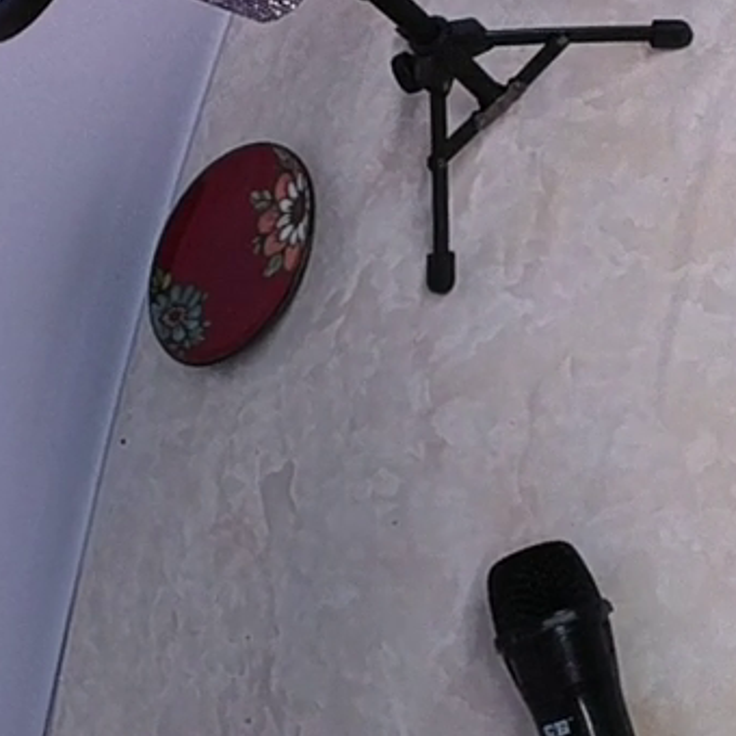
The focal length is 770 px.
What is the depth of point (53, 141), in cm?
53.1
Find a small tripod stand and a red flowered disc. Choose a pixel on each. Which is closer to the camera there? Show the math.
Small tripod stand: pixel (444, 48), depth ≈ 31.6 cm
Red flowered disc: pixel (237, 237), depth ≈ 50.3 cm
Depths: 31.6 < 50.3
Closer to the camera: small tripod stand
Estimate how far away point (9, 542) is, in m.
0.58
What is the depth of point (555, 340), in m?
0.34
